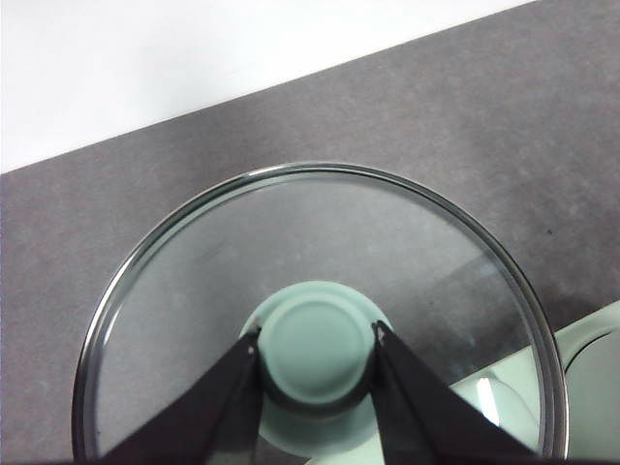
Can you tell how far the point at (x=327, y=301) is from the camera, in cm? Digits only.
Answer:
11.0
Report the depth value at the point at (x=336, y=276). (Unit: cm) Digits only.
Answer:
41.0
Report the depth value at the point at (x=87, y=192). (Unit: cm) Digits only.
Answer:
45.4
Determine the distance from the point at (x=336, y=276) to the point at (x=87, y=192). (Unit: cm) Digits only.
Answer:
27.1
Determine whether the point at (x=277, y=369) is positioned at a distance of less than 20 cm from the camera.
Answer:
yes
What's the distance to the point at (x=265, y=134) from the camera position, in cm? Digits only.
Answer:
49.4
